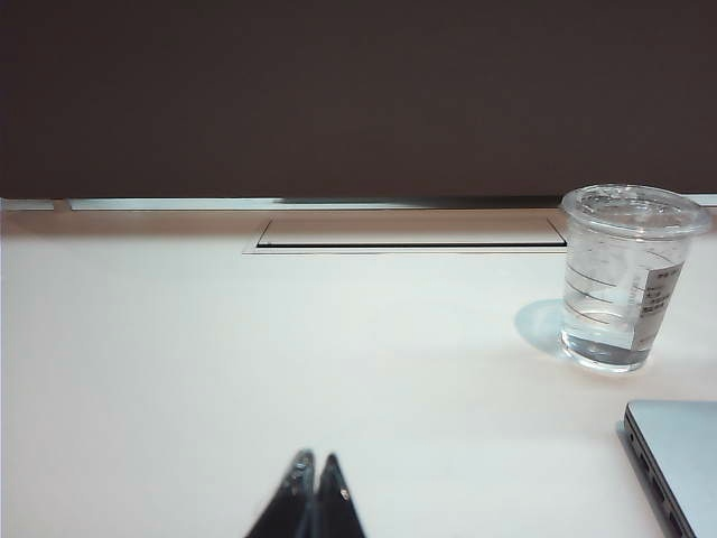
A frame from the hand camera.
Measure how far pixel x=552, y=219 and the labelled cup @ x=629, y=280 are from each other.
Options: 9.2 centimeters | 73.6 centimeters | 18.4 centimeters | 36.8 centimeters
36.8 centimeters

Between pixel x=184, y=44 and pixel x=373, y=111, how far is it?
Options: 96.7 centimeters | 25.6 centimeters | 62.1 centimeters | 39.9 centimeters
25.6 centimeters

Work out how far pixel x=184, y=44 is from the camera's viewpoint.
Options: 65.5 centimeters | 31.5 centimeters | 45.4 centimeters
65.5 centimeters

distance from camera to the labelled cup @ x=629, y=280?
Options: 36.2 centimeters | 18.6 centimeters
36.2 centimeters

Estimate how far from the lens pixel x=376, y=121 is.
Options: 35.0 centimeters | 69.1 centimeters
69.1 centimeters

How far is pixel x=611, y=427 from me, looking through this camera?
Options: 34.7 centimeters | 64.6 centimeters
34.7 centimeters

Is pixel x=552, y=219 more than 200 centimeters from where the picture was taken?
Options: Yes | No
No

